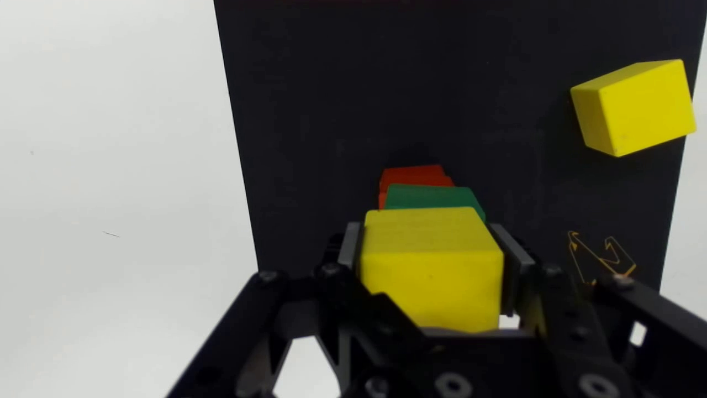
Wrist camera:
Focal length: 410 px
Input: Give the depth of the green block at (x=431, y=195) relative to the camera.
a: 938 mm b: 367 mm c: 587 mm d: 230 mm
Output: d: 230 mm
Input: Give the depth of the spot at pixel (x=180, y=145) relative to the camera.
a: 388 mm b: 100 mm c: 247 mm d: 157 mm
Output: a: 388 mm
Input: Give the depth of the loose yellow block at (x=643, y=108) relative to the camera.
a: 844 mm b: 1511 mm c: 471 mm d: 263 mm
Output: d: 263 mm
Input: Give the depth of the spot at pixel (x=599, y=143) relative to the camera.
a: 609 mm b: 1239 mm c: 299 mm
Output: c: 299 mm
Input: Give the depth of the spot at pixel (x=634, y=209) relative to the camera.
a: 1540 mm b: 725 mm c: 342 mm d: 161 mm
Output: c: 342 mm
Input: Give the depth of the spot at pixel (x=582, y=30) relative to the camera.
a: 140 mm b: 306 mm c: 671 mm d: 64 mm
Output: b: 306 mm
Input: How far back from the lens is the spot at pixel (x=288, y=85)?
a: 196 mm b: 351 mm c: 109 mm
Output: b: 351 mm
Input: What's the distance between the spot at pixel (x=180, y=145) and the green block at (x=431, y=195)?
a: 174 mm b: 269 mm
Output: b: 269 mm
